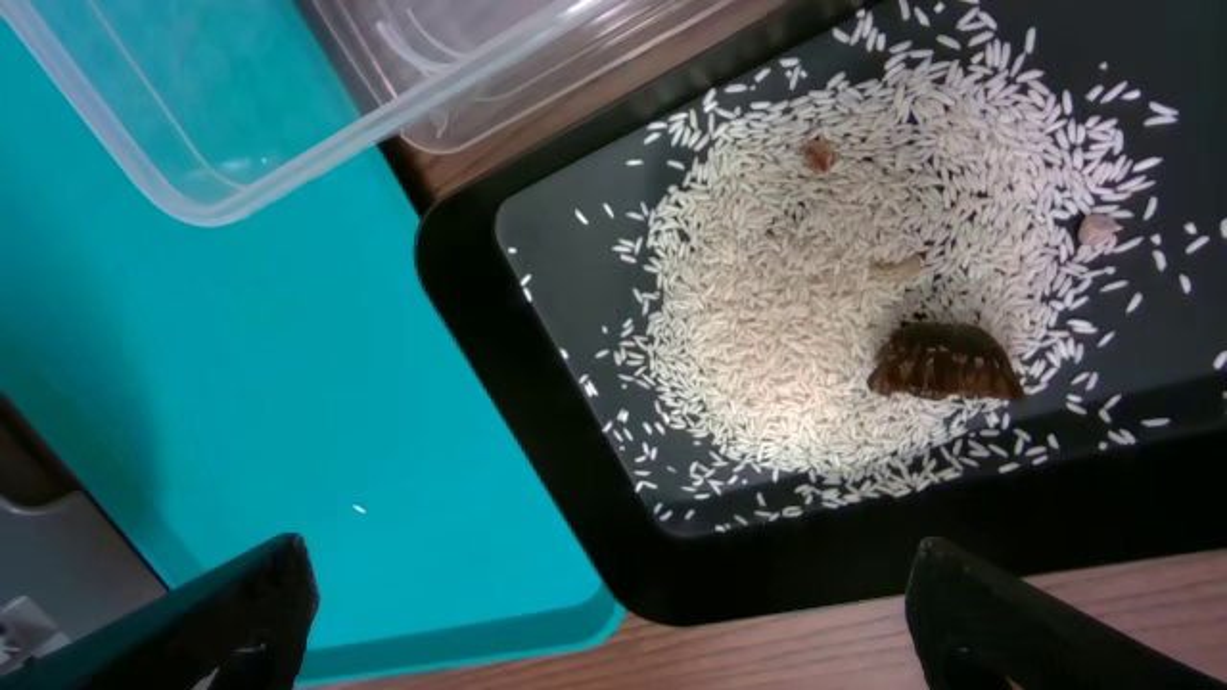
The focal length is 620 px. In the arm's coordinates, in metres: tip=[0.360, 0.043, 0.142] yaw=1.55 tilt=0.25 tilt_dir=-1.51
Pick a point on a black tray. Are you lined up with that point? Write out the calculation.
Black tray: pixel (1109, 506)
Going straight down, the gripper lands at: (710, 270)
Gap right in the picture ≈ 0.139 m
Gap up in the picture ≈ -0.067 m
Picture right, in the arm's axes = (cos(yaw), sin(yaw)) = (cos(1.55), sin(1.55)) = (0.021, 1.000)
Picture up, in the arm's axes = (-sin(yaw), cos(yaw)) = (-1.000, 0.021)
Move = gap right × picture right + gap up × picture up = 0.139 × (0.021, 1.000) + (-0.067) × (-1.000, 0.021) = (0.070, 0.138) m
Goal = tip + move = (0.360, 0.043) + (0.070, 0.138) = (0.430, 0.181) m
Length of the move = √(0.070² + 0.138²) = 0.155 m
Lined up (within 0.02 m)? 0.155 ≥ 0.02, so no
